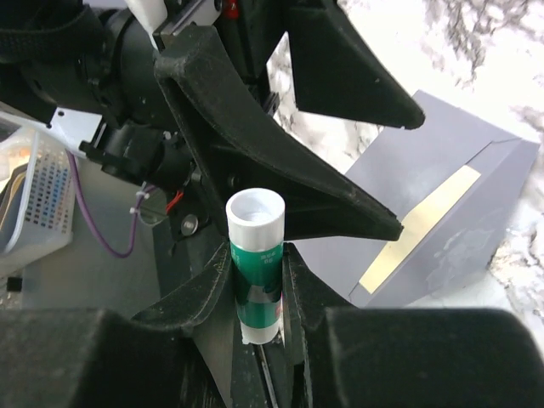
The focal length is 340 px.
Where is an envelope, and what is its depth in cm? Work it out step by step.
Position in the image: (450, 176)
Endpoints: (358, 160), (491, 258)
Size in the image = √((491 - 358)² + (258 - 160)²) = 165 px
Actual size ≈ 15.6 cm
Distance from the camera = focal length · actual size / size in the image = 340 · 15.6 / 165 = 32.1 cm
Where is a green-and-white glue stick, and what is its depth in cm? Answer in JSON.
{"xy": [256, 210], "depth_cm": 11.6}
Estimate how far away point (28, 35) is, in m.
0.133
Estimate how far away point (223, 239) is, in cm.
42.9
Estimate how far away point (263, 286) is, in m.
0.127
